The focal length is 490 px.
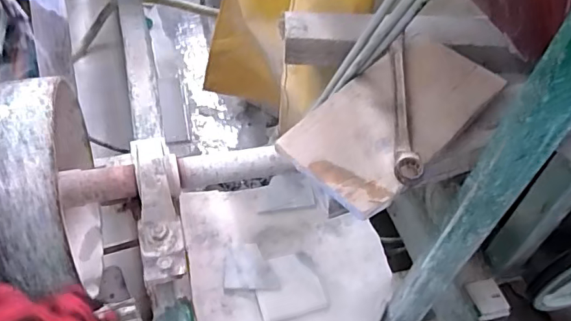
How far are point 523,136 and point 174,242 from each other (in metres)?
0.414

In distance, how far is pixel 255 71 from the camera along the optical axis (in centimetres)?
122.9

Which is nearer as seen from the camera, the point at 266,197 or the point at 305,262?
the point at 305,262

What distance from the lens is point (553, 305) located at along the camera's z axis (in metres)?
0.705

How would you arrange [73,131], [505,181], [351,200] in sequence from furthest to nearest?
1. [73,131]
2. [351,200]
3. [505,181]

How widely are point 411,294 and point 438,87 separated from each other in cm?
22.5

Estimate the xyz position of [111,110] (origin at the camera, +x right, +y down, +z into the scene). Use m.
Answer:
(-0.619, -0.178, 1.733)

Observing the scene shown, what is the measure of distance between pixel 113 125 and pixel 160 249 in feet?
4.075

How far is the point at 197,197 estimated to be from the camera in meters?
0.861

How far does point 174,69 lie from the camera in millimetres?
1717

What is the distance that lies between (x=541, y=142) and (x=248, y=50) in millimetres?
930

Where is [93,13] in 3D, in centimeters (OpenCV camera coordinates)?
(-72.5, -55.2, 183.1)

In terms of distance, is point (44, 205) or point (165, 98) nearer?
point (44, 205)

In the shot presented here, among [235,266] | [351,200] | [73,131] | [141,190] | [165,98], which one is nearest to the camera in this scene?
[351,200]

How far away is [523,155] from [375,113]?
0.182 meters

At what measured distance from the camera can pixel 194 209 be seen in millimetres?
847

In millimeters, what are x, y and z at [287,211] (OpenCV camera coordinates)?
(3, 90, 864)

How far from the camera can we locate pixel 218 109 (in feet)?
5.380

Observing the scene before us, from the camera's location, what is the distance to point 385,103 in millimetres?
520

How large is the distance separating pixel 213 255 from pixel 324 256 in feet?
0.599

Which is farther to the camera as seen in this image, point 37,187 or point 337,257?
point 337,257

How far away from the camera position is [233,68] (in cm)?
122.4

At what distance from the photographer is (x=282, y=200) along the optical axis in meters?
0.879
